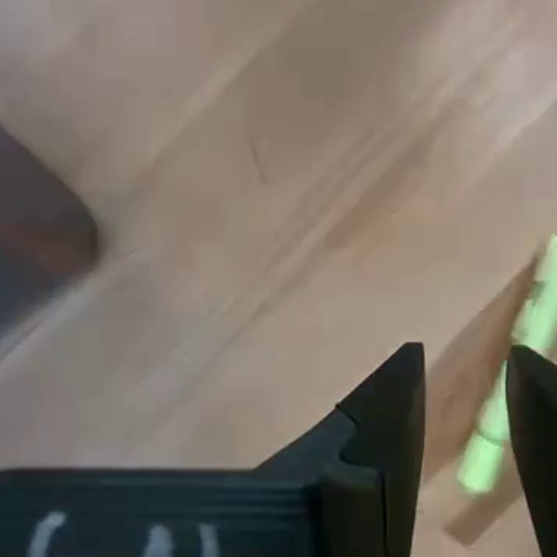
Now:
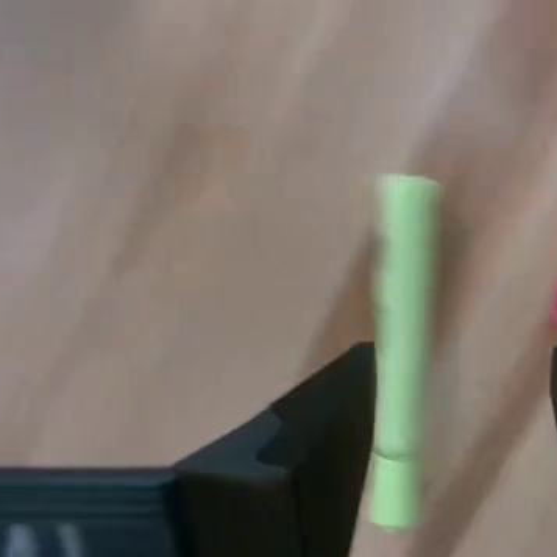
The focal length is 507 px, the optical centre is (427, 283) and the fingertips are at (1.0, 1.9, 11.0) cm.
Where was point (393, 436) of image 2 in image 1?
[498, 427]
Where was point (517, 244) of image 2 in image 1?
out of view
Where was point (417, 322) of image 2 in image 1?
[545, 348]
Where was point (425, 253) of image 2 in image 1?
out of view
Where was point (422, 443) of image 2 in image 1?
[509, 435]
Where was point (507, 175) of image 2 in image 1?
out of view
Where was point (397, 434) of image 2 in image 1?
[500, 426]
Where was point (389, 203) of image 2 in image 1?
[554, 255]
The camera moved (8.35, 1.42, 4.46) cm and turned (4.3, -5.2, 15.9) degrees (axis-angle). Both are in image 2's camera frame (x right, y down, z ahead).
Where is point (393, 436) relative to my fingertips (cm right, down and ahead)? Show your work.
In image 1: (498, 427)
Lens distortion: small
Corrected for the turn = (498, 427) rotated by (-4.3, 5.2, -15.9) degrees = (591, 439)
Parallax in x = 591 - 393 = 198 px
Pixels from centre = 591 - 427 = 164 px
Depth = (focal length * move right - pixels from centre * move ahead) / parallax = (507 * 8.35 - 164 * 4.46) / 198 = (4233.45 - 731.44) / 198 = 3502.01 / 198 = 17.7 cm
Right of the camera = (x - centre x) * depth / focal length = (393 - 427) * 17.7 / 507 = -1.2 cm
Down from the camera = (y - centre y) * depth / focal length = (436 - 283) * 17.7 / 507 = 5.3 cm
Offset = (right, down, depth) - fingertips = (-1.2, 5.3, 17.7) - (1.0, 1.9, 11.0) = (-2.2, 3.4, 6.7) cm
Between the fingers? no
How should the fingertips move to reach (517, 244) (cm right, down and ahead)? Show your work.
In image 1: out of view, so can't triangulate
Estimated depth ~ 18.5 cm
Right of the camera = (x - centre x) * depth / focal length = (517 - 427) * 18.5 / 507 = 3.3 cm
Down from the camera = (y - centre y) * depth / focal length = (244 - 283) * 18.5 / 507 = -1.4 cm
Offset = (right, down, depth) - fingertips = (3.3, -1.4, 18.5) - (1.0, 1.9, 11.0) = (2.3, -3.3, 7.5) cm
Between the fingers? no
